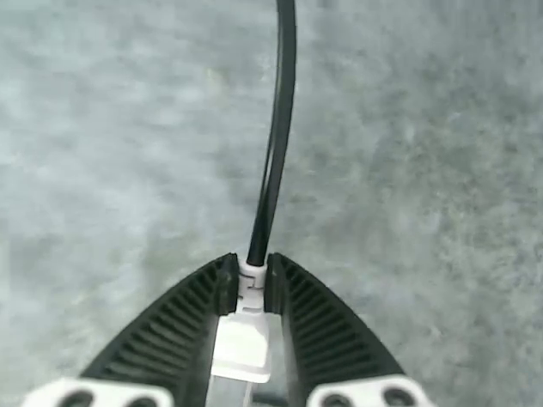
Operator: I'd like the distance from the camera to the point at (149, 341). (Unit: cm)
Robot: 8.9cm.
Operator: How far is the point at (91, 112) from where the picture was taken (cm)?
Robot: 12.7cm.
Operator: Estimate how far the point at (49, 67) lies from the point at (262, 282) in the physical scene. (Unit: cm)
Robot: 9.6cm.
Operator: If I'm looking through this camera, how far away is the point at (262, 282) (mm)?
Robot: 123mm.
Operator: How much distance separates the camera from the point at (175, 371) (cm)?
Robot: 8.2cm.
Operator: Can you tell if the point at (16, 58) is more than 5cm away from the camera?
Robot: Yes.
